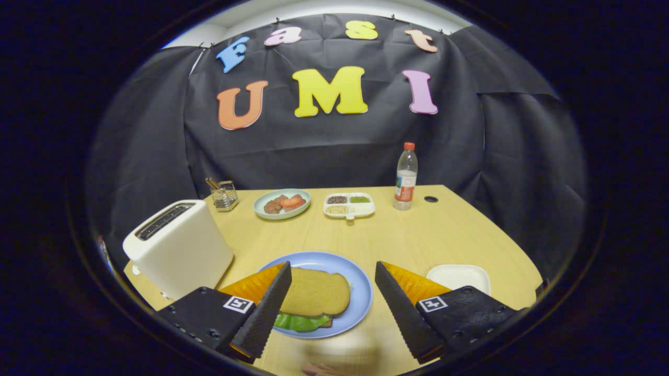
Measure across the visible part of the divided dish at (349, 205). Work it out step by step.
Real size ≈ 16.1 cm
Edge pixels: (323, 207), (374, 205)
Size in the image = √((374 − 323)² + (207 − 205)²) = 51 px
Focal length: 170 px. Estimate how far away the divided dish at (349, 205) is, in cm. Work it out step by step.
Depth = focal length × real size / size in the image = 170 × 16.1 / 51 = 53.7 cm
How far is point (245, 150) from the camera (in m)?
0.747
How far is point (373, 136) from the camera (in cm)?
75.4
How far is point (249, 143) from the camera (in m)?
0.739
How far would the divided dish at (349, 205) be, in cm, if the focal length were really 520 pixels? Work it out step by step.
Depth = focal length × real size / size in the image = 520 × 16.1 / 51 = 164.2 cm
